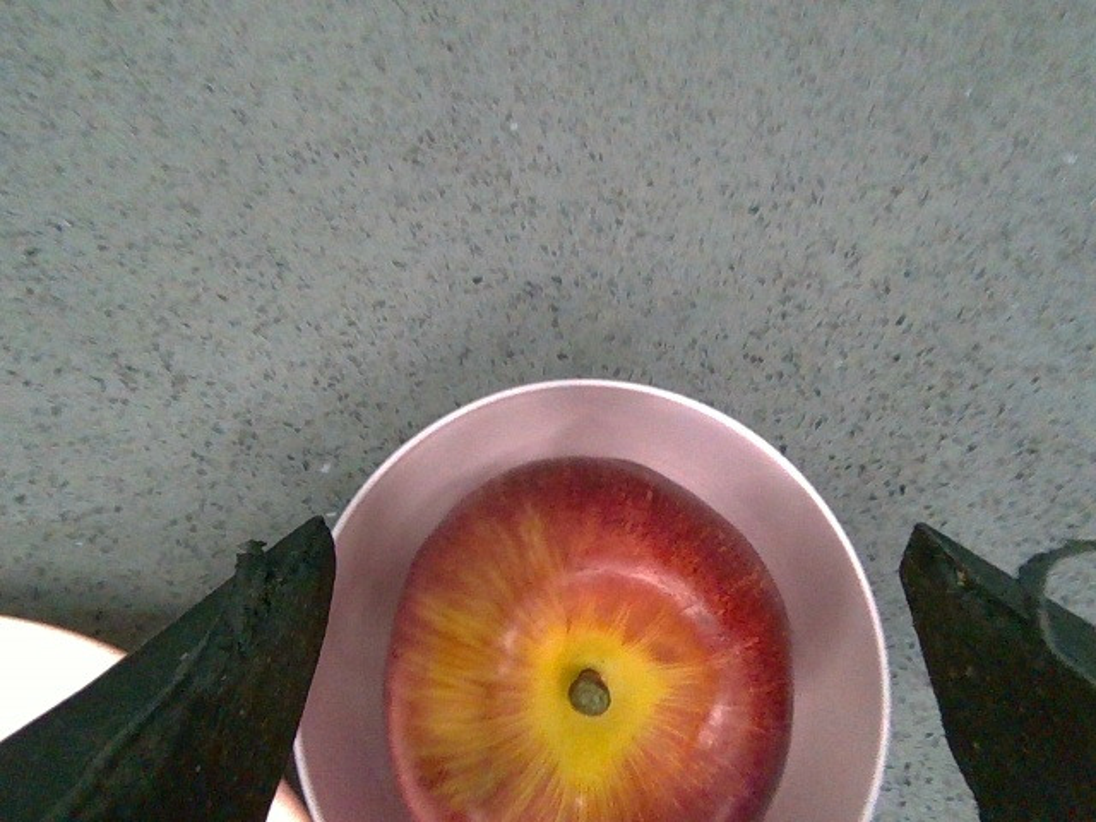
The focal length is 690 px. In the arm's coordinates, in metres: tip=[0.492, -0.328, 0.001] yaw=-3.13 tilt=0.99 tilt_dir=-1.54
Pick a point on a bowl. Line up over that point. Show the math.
Bowl: pixel (569, 418)
Spot straight below the gripper: (611, 562)
Offset right in the picture ≈ -0.007 m
Offset up in the picture ≈ 0.042 m
Picture right, in the arm's axes = (cos(yaw), sin(yaw)) = (cos(-3.13), sin(-3.13)) = (-1.000, -0.012)
Picture up, in the arm's axes = (-sin(yaw), cos(yaw)) = (0.012, -1.000)
Move = offset right · picture right + offset up · picture up = -0.007 · (-1.000, -0.012) + 0.042 · (0.012, -1.000) = (0.008, -0.042) m
New position = tip + move = (0.492, -0.328) + (0.008, -0.042) = (0.500, -0.370) m
Distance to move = √(0.008² + (-0.042)²) = 0.043 m
Lined up already (within 0.02 m)? 0.043 ≥ 0.02, so no
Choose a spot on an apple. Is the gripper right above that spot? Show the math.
Apple: pixel (588, 668)
Spot straight below the gripper: (611, 562)
Offset right in the picture ≈ -0.004 m
Offset up in the picture ≈ -0.016 m
Picture right, in the arm's axes = (cos(yaw), sin(yaw)) = (cos(-3.13), sin(-3.13)) = (-1.000, -0.012)
Picture up, in the arm's axes = (-sin(yaw), cos(yaw)) = (0.012, -1.000)
Move = offset right · picture right + offset up · picture up = -0.004 · (-1.000, -0.012) + (-0.016) · (0.012, -1.000) = (0.004, 0.016) m
New position = tip + move = (0.492, -0.328) + (0.004, 0.016) = (0.496, -0.312) m
Distance to move = √(0.004² + 0.016²) = 0.016 m
Lined up (within 0.02 m)? 0.016 < 0.02, so yes
